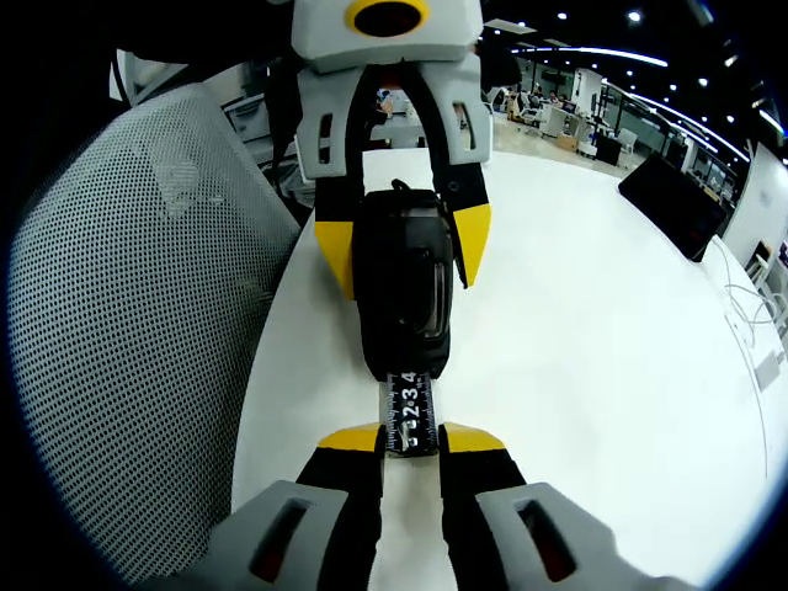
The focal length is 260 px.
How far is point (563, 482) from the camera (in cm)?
9.7
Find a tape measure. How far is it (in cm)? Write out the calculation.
Pixel: (411, 431)
Edge pixels: (388, 415), (433, 413)
Size in pixels = √((433 − 388)² + (415 − 413)²) = 45 px
True size ≈ 2.2 cm
Distance from the camera = focal length × true size / size in pixels = 260 × 2.2 / 45 = 12.7 cm
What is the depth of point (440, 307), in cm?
11.4
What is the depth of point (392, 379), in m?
0.134
